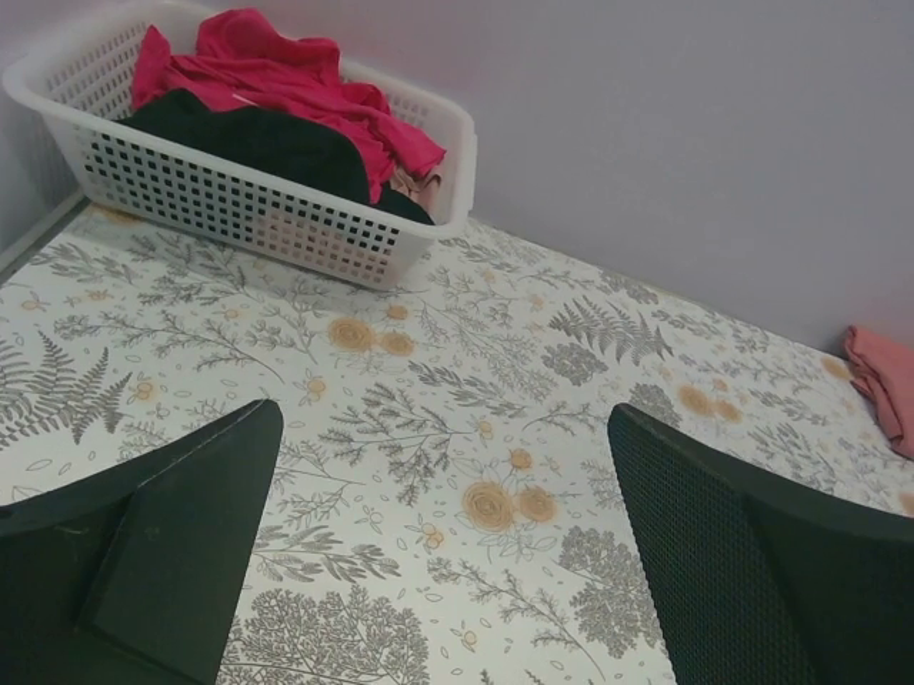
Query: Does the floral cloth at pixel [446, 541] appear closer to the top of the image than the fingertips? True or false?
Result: false
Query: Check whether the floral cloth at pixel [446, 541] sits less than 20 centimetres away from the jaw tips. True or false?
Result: false
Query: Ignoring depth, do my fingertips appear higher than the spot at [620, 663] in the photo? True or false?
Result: true
